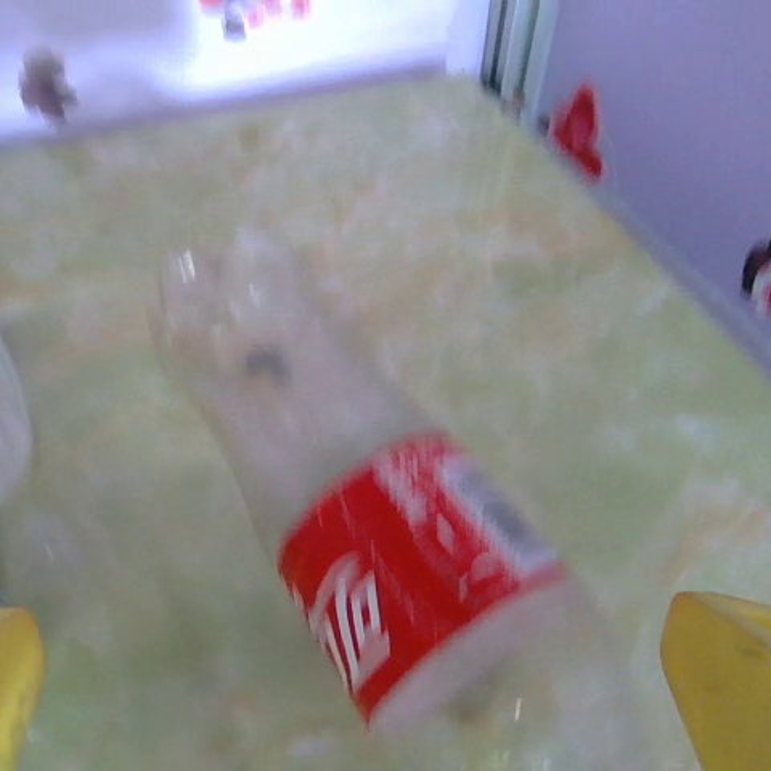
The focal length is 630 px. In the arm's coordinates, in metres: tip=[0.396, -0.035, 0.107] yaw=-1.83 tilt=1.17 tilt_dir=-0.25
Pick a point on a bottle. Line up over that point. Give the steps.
Bottle: at (450, 619)
Spot straight below the gripper: (358, 729)
Offset right in the picture: about 0.021 m
Offset up in the picture: about 0.016 m
Picture right, in the arm's axes = (cos(yaw), sin(yaw)) = (cos(-1.83), sin(-1.83)) = (-0.256, -0.967)
Picture up, in the arm's axes = (-sin(yaw), cos(yaw)) = (0.967, -0.256)
Move = offset right * picture right + offset up * picture up = 0.021 * (-0.256, -0.967) + 0.016 * (0.967, -0.256) = (0.010, -0.024) m
Target = tip + move = (0.396, -0.035) + (0.010, -0.024) = (0.406, -0.059) m
Length of the move = sqrt(0.010^2 + (-0.024)^2) = 0.026 m
Lined up to begin with (within 0.02 m)? 0.026 >= 0.02, so no
